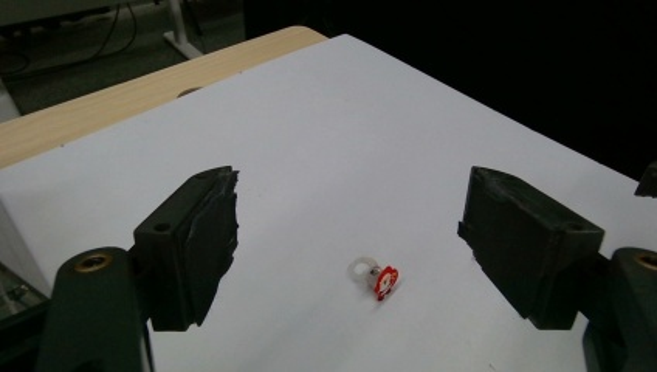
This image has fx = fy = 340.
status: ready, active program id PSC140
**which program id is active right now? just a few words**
program id PSC140

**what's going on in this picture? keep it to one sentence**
two dark gripper fingers are open above a white surface with a small red and white item with a clear round part lying between them.

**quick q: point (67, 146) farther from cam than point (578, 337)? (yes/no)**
yes

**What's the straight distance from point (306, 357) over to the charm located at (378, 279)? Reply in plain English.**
Going straight from point (306, 357) to the charm located at (378, 279) covers 2.7 inches.

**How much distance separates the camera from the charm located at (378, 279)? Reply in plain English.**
From the viewpoint of this photo, the charm located at (378, 279) is 9.1 inches away.

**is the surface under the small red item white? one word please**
yes

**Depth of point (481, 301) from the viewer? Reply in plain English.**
From where the picture was taken, point (481, 301) is about 9.8 inches away.

